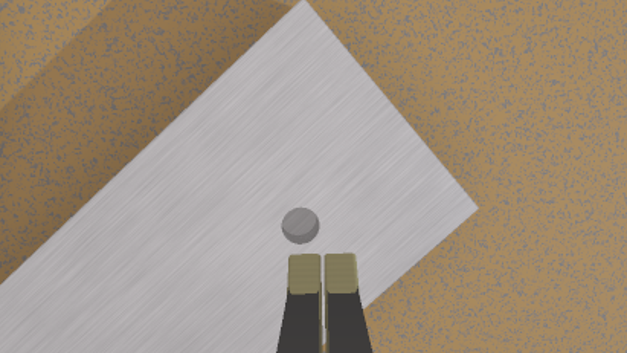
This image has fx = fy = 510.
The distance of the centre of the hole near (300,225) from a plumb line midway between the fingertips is 0.009m.
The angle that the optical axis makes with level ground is 78°.
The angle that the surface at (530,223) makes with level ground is 0°.
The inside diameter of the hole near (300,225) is 0.016m.
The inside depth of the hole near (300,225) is 0.013m.
